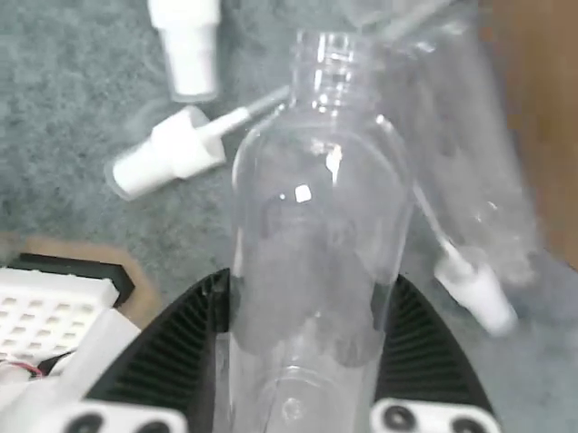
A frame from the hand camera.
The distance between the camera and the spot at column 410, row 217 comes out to 18.6 cm.
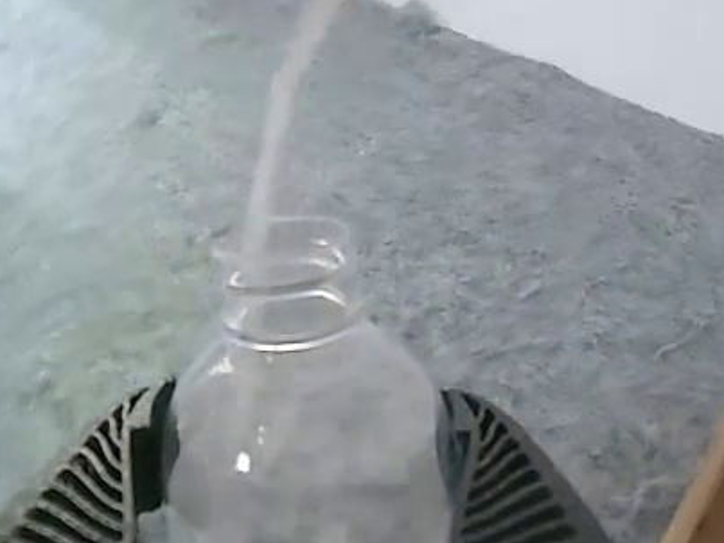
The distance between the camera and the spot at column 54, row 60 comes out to 47.3 cm.
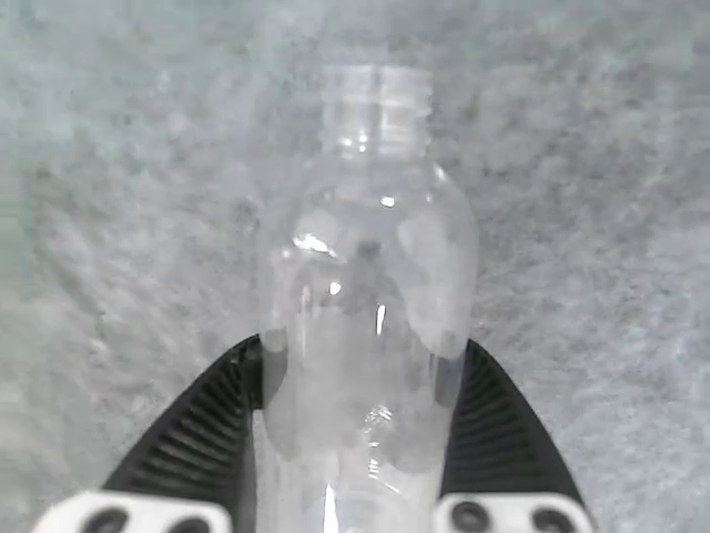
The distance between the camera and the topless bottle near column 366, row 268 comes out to 12.4 cm.
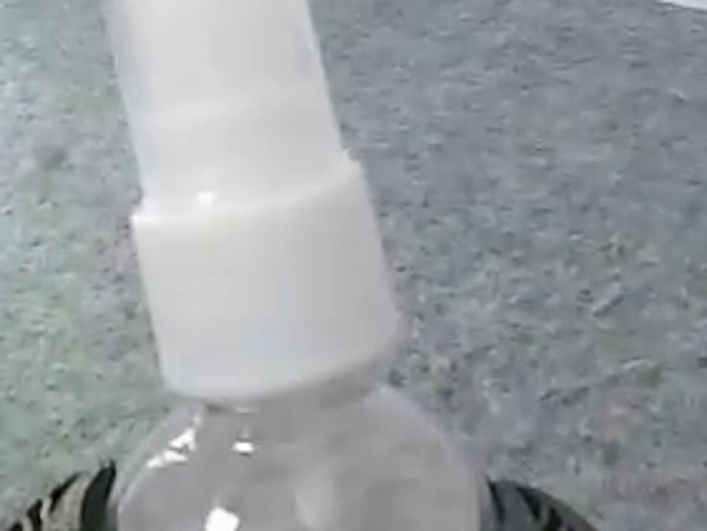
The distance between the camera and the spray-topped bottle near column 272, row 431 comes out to 11.5 cm.
